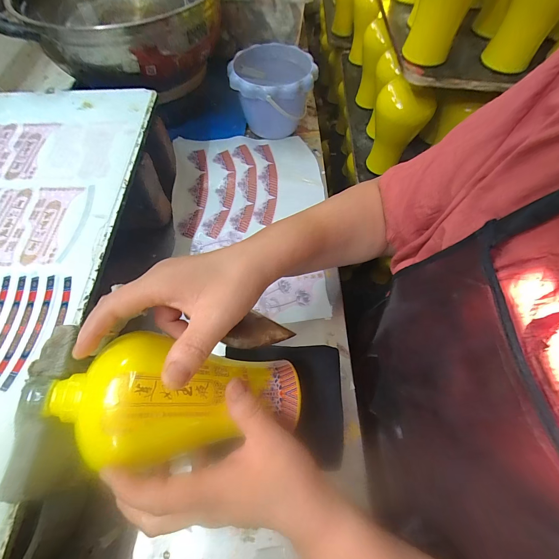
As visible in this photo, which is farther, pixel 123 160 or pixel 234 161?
pixel 234 161

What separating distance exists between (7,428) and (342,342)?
1.136ft

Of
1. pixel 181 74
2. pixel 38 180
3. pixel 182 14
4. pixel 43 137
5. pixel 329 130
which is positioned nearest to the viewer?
pixel 38 180

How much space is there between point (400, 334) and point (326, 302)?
0.493 ft

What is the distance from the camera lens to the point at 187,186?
522mm

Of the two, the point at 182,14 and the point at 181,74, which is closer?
the point at 182,14

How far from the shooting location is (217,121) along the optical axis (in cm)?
66.7

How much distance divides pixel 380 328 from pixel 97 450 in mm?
275

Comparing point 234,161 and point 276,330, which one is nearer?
point 276,330

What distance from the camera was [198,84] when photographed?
1.909 feet

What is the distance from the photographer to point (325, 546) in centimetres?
20.3

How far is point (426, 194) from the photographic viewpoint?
27.6 centimetres

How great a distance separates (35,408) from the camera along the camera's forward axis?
0.210m

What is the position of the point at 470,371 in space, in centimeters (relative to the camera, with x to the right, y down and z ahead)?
(13.3, 6.4, 20.1)

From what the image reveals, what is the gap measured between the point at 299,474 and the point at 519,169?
25.9cm

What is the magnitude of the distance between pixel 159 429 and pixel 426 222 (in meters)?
0.294

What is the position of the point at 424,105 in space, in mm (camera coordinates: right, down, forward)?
(248, -297, 491)

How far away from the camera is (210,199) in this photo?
51.7 centimetres

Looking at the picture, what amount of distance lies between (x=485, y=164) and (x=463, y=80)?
309 millimetres

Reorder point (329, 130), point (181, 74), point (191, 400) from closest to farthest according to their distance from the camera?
point (191, 400)
point (181, 74)
point (329, 130)

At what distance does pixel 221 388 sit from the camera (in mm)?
229

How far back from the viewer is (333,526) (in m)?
0.206

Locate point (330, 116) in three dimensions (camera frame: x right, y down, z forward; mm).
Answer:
(205, -658, 1163)
